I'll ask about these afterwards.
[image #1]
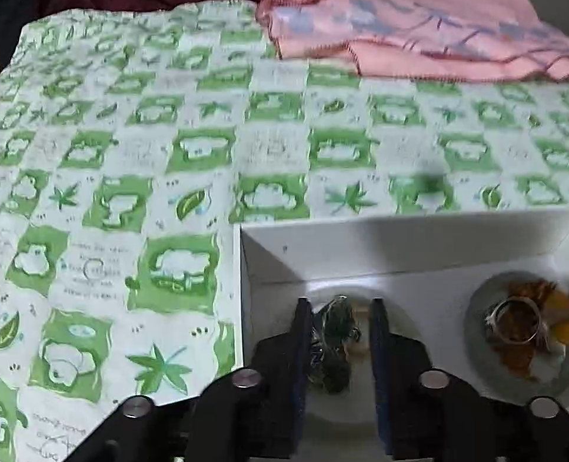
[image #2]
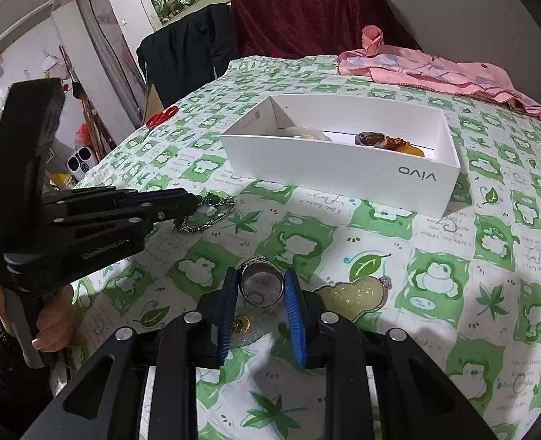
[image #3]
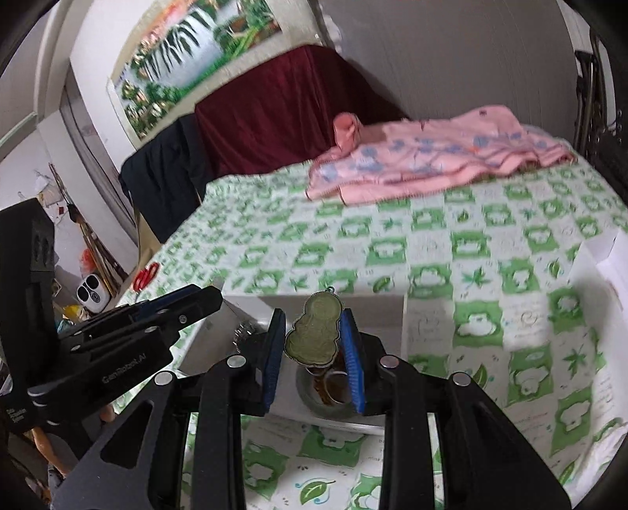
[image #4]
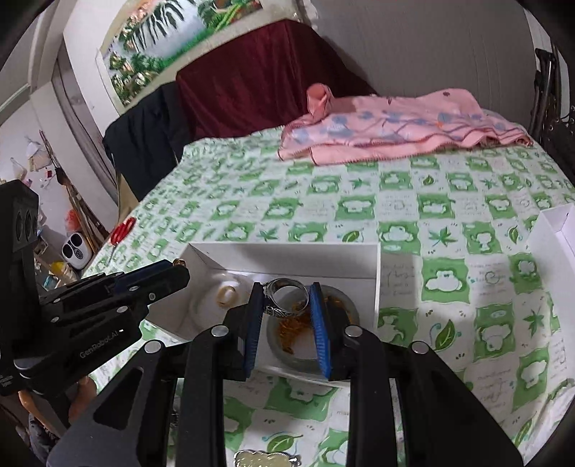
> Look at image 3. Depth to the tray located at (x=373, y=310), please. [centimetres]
Approx. 17.9 cm
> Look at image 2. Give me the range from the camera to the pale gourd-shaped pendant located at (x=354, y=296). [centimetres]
Approx. 11.5 cm
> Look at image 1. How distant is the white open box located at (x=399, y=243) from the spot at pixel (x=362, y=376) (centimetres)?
Approx. 6.0 cm
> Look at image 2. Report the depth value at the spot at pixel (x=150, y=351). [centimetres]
Approx. 5.9 cm
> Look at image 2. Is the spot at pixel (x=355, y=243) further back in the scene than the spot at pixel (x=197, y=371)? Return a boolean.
True
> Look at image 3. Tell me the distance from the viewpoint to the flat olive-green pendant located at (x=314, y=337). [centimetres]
Approx. 12.3 cm
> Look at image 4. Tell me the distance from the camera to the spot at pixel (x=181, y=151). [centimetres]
Approx. 78.6 cm
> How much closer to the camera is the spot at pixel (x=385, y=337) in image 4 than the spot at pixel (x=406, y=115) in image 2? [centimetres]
3.2 cm
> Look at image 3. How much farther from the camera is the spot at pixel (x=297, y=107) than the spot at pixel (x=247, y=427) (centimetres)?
Approx. 30.6 cm
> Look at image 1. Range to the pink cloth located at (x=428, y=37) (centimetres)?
Approx. 32.9 cm
